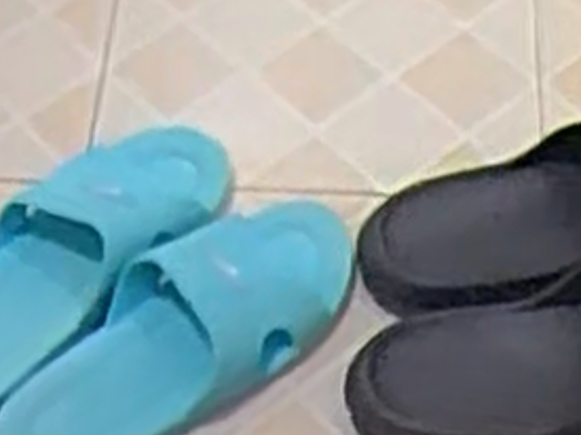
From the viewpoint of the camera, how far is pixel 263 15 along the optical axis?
44.71 inches

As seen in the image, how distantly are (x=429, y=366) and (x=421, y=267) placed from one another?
7.1 cm

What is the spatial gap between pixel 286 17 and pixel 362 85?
8.8 centimetres

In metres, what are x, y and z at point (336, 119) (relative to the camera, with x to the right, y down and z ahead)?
(0.032, -0.068, 1.053)

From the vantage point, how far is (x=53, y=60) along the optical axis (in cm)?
114.5

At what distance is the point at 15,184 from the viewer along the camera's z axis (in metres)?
1.001

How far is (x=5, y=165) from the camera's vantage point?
1.025 metres

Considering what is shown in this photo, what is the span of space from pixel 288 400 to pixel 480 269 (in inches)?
5.54

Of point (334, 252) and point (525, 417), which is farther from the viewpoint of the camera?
point (334, 252)

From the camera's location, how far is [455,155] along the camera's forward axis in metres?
1.024

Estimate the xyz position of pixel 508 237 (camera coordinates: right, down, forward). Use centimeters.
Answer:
(13.2, 1.2, 93.5)

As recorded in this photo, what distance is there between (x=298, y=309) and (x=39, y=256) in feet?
0.566

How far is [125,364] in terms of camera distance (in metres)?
0.923

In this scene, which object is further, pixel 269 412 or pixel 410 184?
pixel 410 184

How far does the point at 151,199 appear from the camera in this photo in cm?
96.8

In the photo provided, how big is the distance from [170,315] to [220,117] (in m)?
0.208

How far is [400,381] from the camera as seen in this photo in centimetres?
90.4

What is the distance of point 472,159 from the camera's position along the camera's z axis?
3.356ft

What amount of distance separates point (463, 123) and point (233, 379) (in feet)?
0.835

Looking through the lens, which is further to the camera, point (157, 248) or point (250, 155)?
point (250, 155)

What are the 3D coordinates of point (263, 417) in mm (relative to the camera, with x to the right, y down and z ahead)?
(-17, 120, 922)
